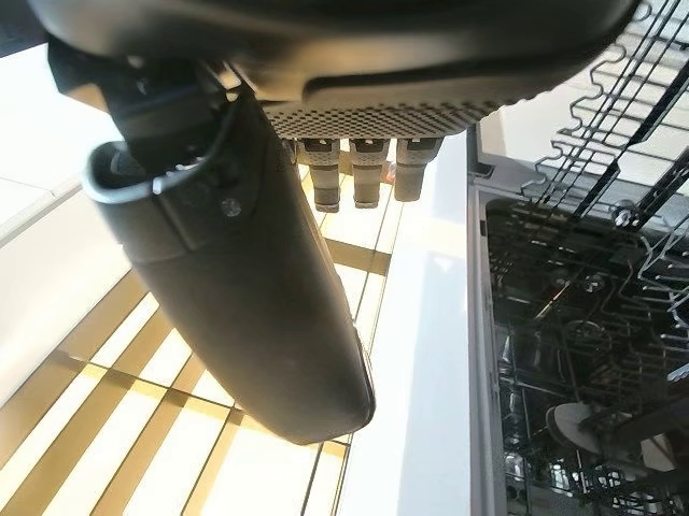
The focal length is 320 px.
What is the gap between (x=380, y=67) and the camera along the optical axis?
0.05 m

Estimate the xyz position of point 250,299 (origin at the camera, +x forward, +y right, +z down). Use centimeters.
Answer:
(6.2, -1.8, 0.6)

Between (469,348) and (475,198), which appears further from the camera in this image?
(475,198)

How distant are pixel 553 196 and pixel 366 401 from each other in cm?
52.0

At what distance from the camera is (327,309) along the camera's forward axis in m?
0.07

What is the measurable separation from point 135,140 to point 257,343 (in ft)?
0.14

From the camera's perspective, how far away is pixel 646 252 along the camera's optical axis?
1.653 ft

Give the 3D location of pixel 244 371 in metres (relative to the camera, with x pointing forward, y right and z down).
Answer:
(0.071, -0.022, 0.022)

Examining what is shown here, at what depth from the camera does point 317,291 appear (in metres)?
0.07

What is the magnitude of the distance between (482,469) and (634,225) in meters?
0.49

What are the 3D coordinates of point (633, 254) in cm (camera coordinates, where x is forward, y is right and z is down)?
(50.6, 45.0, -2.2)

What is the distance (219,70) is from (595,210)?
0.59m

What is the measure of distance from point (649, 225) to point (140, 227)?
26.29 inches

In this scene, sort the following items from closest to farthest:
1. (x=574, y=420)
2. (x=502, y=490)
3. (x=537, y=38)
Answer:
(x=537, y=38) → (x=502, y=490) → (x=574, y=420)

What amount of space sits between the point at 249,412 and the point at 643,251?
0.65m

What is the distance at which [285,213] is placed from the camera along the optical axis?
2.32 inches

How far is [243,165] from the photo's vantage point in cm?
5.2

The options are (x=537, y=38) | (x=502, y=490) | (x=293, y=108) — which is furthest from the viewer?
(x=502, y=490)

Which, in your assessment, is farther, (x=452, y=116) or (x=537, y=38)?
(x=452, y=116)

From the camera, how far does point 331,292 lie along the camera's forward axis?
2.78 inches

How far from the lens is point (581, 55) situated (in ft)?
0.15

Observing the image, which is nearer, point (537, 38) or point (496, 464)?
point (537, 38)

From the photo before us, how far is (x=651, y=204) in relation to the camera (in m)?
0.48
